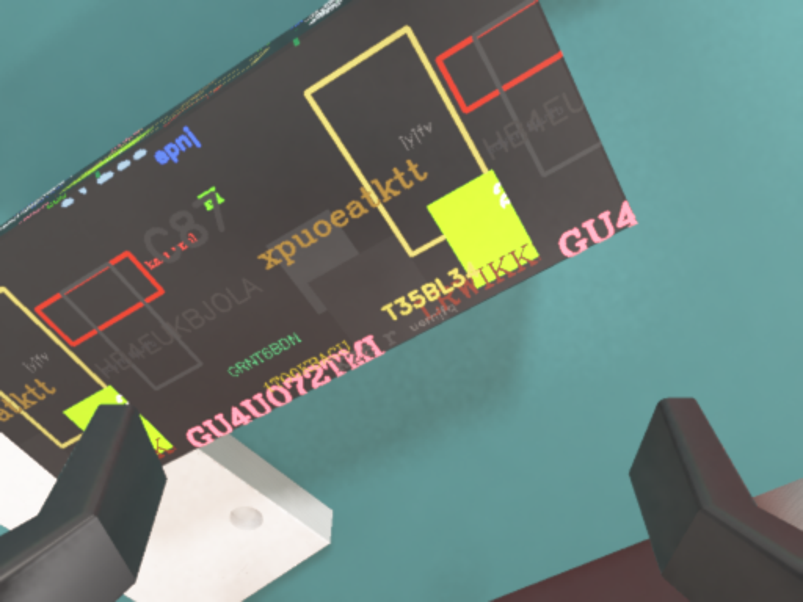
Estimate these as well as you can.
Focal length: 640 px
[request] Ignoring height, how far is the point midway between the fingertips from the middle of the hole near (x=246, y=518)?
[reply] 14.8 centimeters
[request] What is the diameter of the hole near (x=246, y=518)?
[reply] 1.4 centimeters
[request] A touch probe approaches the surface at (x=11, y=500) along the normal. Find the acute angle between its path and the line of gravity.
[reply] 0°
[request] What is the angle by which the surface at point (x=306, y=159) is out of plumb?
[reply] 90°
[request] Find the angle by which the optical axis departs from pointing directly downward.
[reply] 29°
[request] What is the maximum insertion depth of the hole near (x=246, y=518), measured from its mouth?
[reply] 0.5 centimeters
